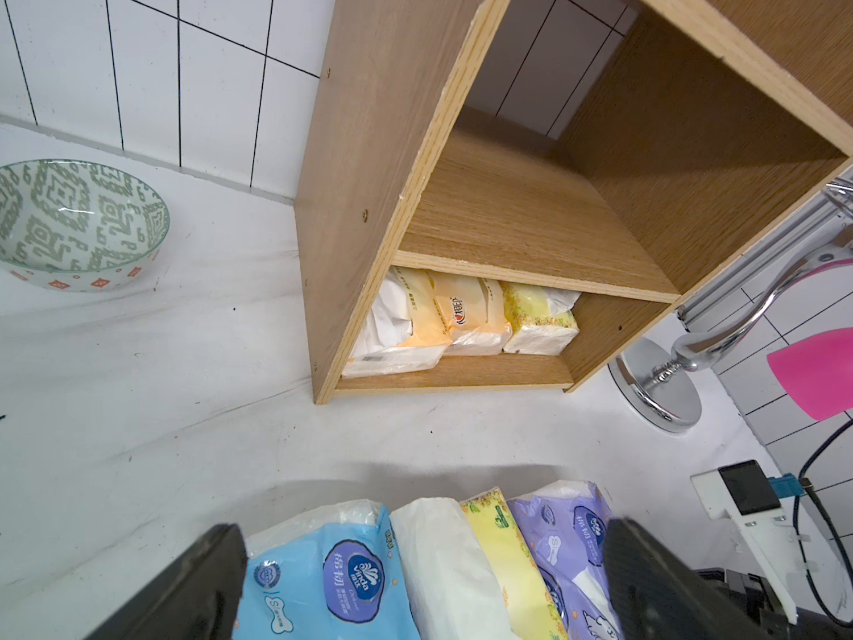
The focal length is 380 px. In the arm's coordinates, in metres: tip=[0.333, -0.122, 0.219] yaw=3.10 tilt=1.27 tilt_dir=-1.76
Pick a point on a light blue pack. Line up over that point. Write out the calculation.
Light blue pack: at (326, 579)
Spot straight below the gripper: (284, 629)
Error right in the image ≈ 0.018 m
Error up in the image ≈ 0.023 m
Image right, in the arm's axes = (cos(yaw), sin(yaw)) = (cos(3.10), sin(3.10)) = (-0.999, 0.042)
Image up, in the arm's axes = (-sin(yaw), cos(yaw)) = (-0.042, -0.999)
Move = error right × image right + error up × image up = 0.018 × (-0.999, 0.042) + 0.023 × (-0.042, -0.999) = (-0.019, -0.022) m
New position = tip + move = (0.333, -0.122) + (-0.019, -0.022) = (0.314, -0.144) m
Length of the move = √((-0.019)² + (-0.022)²) = 0.029 m
Already lined up (within 0.02 m)? 0.029 ≥ 0.02, so no
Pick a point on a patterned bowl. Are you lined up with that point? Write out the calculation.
Patterned bowl: at (62, 225)
Spot straight below the gripper: (284, 629)
Error right in the image ≈ -0.231 m
Error up in the image ≈ 0.241 m
Image right, in the arm's axes = (cos(yaw), sin(yaw)) = (cos(3.10), sin(3.10)) = (-0.999, 0.042)
Image up, in the arm's axes = (-sin(yaw), cos(yaw)) = (-0.042, -0.999)
Move = error right × image right + error up × image up = -0.231 × (-0.999, 0.042) + 0.241 × (-0.042, -0.999) = (0.221, -0.250) m
New position = tip + move = (0.333, -0.122) + (0.221, -0.250) = (0.554, -0.372) m
Length of the move = √(0.221² + (-0.250)²) = 0.334 m
Lined up (within 0.02 m)? 0.334 ≥ 0.02, so no
